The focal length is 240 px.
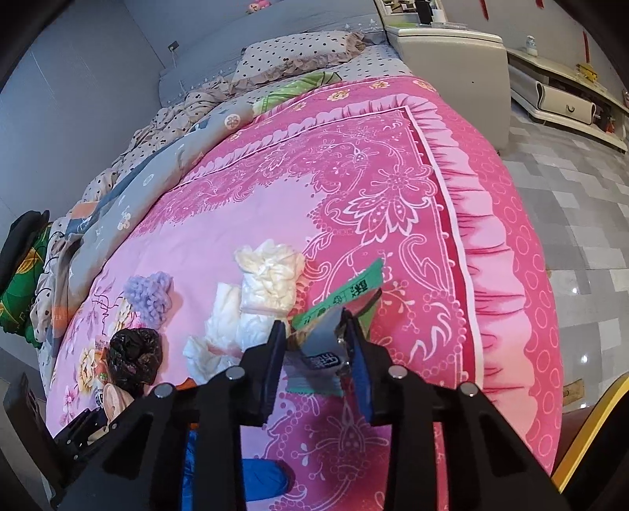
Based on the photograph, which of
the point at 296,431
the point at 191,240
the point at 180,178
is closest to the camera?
the point at 296,431

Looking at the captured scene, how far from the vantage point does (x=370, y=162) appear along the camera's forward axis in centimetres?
22.3

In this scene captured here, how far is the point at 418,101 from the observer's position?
27.1 cm

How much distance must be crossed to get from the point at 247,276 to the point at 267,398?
87 millimetres

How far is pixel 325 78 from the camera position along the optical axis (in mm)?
547

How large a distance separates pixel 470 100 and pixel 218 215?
1.02 meters

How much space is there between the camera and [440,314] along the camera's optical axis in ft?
0.42

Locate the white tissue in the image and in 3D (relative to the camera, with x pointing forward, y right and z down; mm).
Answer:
[267, 283], at (146, -28, 9)

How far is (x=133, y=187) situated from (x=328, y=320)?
0.77 metres

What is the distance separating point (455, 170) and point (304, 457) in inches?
9.78

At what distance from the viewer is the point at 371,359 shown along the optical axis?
0.09 metres

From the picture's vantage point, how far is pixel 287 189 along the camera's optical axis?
10.14 inches

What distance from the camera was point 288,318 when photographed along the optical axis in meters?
0.15

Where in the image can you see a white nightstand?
(444,51)

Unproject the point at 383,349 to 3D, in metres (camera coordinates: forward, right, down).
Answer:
(0.091, 0.028, 0.033)

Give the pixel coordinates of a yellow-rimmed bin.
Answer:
(590, 432)

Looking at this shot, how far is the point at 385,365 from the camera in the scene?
82 millimetres

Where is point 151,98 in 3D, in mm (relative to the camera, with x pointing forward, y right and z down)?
(1448, -1530, -1600)

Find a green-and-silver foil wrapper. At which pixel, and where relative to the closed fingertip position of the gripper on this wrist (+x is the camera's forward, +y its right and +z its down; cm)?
[334,315], offset (-1.3, 0.9, -1.4)

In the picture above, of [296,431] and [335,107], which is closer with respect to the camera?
[296,431]

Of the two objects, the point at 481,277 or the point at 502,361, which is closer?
the point at 502,361
